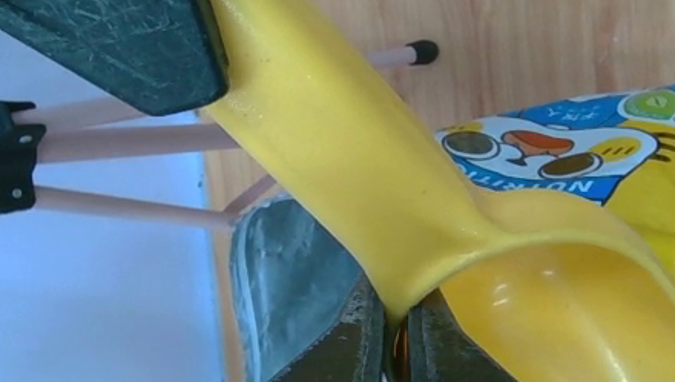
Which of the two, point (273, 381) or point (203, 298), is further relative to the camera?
point (203, 298)

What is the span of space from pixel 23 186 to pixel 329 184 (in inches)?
11.83

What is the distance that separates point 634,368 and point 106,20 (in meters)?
0.127

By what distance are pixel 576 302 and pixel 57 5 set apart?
0.113m

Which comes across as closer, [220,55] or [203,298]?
[220,55]

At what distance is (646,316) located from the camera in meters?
0.139

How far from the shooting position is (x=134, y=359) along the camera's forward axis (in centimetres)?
68.8

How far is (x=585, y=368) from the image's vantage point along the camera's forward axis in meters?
0.144

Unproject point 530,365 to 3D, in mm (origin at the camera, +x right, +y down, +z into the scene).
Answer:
(43, 39, 143)

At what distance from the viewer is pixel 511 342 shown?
0.467ft

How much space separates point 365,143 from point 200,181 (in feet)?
2.183

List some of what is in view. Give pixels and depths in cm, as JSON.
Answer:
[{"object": "yellow scoop", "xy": [571, 321], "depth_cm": 14.2}]

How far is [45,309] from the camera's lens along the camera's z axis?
62.7 cm

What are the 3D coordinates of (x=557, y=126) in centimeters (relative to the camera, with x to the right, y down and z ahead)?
(10.7, -3.1, 31.3)

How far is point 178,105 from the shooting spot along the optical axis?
0.308 ft

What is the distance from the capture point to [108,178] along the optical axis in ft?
2.240

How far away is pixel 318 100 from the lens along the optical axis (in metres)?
0.102

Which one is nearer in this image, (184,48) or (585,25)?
(184,48)
